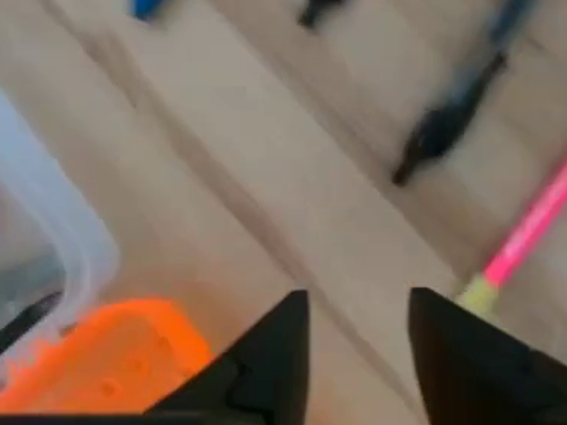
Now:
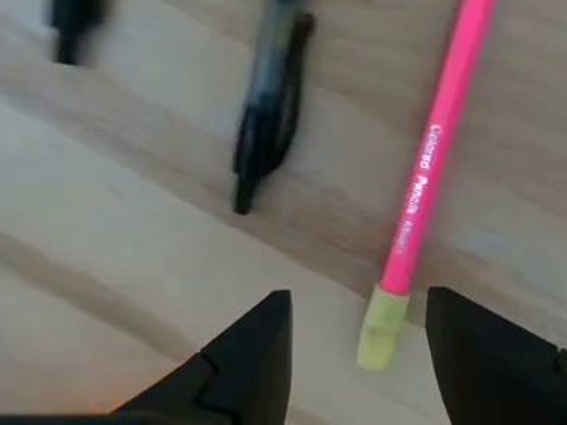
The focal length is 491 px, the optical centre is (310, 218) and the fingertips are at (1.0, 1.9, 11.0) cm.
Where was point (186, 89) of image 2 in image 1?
[382, 76]
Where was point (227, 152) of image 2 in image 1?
[399, 135]
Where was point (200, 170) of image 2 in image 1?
[372, 141]
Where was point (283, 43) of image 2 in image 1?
[481, 69]
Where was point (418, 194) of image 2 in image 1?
[535, 216]
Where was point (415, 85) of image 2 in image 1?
[562, 133]
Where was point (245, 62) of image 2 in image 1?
[438, 71]
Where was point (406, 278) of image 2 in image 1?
[503, 278]
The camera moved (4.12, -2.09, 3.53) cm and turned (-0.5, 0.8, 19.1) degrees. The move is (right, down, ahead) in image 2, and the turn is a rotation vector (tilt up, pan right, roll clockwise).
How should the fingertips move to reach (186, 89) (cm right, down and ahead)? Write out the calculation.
In image 1: (382, 76)
Lens distortion: small
Without the rotation = (382, 76) rotated by (0.5, -0.8, -19.1) degrees = (324, 57)
Disparity in x = 324 - 186 = 138 px
Pixels from centre = 324 - 310 = 14 px
Depth = (focal length · move right - pixels from centre · move ahead) / disparity = (491 · 4.12 - 14 · 3.53) / 138 = (2022.92 - 49.42) / 138 = 1973.5 / 138 = 14.3 cm
Right of the camera = (x - centre x) · depth / focal length = (186 - 310) · 14.3 / 491 = -3.6 cm
Down from the camera = (y - centre y) · depth / focal length = (89 - 218) · 14.3 / 491 = -3.8 cm
From the fingertips = (right, down, depth) - fingertips = (-3.6, -3.8, 14.3) - (1.0, 1.9, 11.0) = (-4.6, -5.7, 3.3) cm
Between the fingers? no
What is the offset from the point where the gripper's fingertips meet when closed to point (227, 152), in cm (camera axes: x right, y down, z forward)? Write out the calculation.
In image 1: (399, 135)
Lens distortion: small
Without the rotation = (399, 135) rotated by (0.5, -0.8, -19.1) degrees = (359, 107)
Disparity in x = 359 - 227 = 132 px
Pixels from centre = 359 - 310 = 49 px
Depth = (focal length · move right - pixels from centre · move ahead) / disparity = (491 · 4.12 - 49 · 3.53) / 132 = (2022.92 - 172.97) / 132 = 1849.95 / 132 = 14.0 cm
Right of the camera = (x - centre x) · depth / focal length = (227 - 310) · 14.0 / 491 = -2.4 cm
Down from the camera = (y - centre y) · depth / focal length = (152 - 218) · 14.0 / 491 = -1.9 cm
From the fingertips = (right, down, depth) - fingertips = (-2.4, -1.9, 14.0) - (1.0, 1.9, 11.0) = (-3.4, -3.8, 3.0) cm
Between the fingers? no
